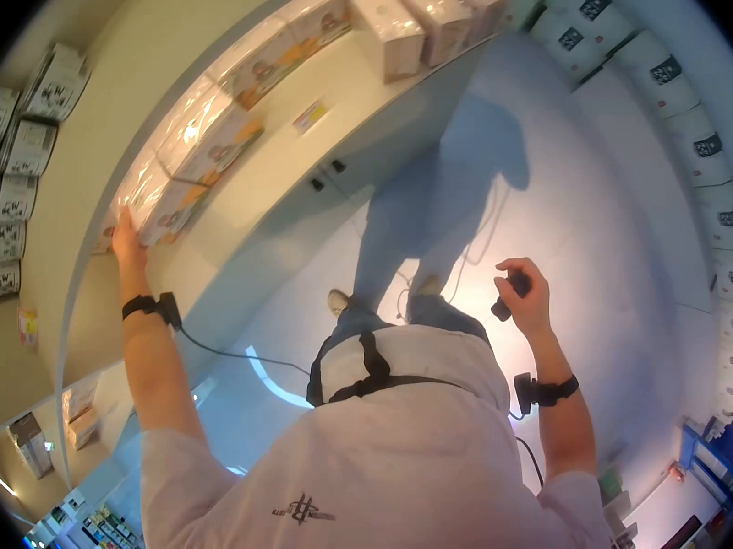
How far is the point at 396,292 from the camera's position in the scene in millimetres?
1380

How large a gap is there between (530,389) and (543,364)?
61mm

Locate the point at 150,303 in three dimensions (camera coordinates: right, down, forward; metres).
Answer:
(-0.365, 0.044, 0.371)

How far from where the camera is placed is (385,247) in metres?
1.33

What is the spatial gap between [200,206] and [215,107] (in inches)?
9.53

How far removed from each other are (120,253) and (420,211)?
118.6 cm

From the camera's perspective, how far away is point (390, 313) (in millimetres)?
1388

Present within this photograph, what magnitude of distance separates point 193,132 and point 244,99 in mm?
155

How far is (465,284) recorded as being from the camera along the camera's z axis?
4.420 ft

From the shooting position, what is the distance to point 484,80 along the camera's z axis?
1.07 m

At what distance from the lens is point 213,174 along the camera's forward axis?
48.7cm

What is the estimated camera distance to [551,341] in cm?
35.6

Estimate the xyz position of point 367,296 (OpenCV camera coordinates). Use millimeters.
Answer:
(4, 111, 1399)

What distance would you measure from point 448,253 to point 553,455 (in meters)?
1.11

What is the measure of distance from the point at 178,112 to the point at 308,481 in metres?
0.59

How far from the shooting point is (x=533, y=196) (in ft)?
4.14

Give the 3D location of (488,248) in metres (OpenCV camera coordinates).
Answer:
(0.610, -0.133, 1.322)

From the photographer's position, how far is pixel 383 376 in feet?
1.27
